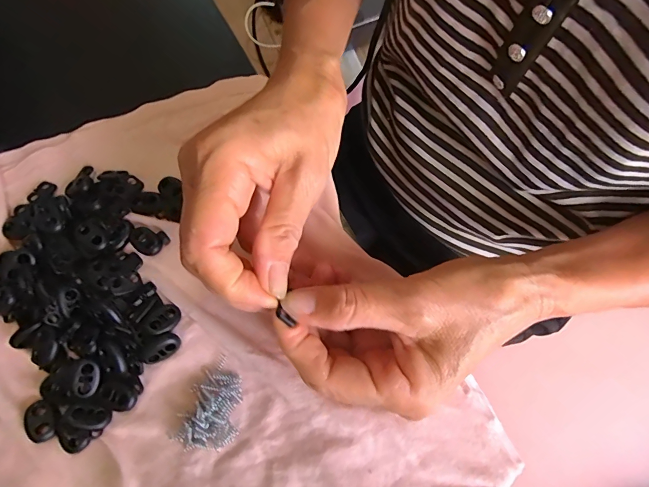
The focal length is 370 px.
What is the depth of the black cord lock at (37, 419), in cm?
20.2
